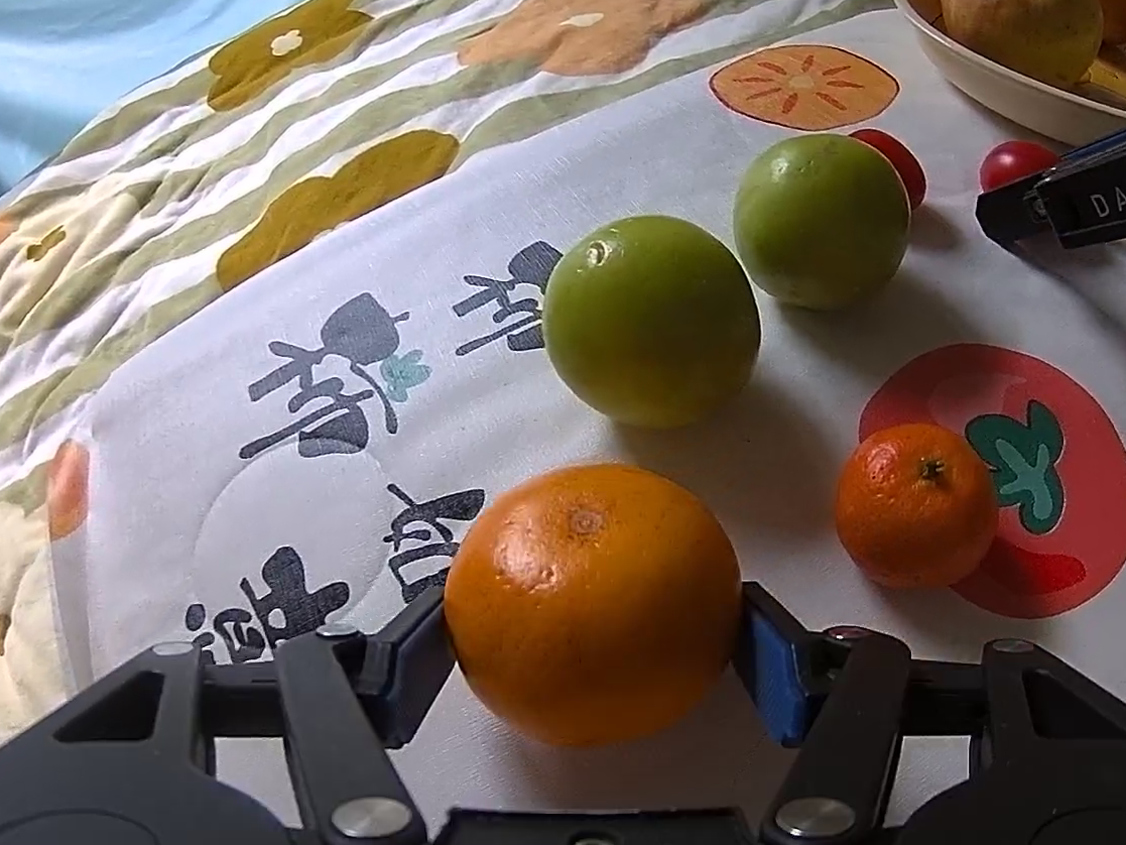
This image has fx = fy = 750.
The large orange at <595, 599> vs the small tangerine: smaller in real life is the small tangerine.
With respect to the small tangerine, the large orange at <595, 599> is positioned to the left in the frame.
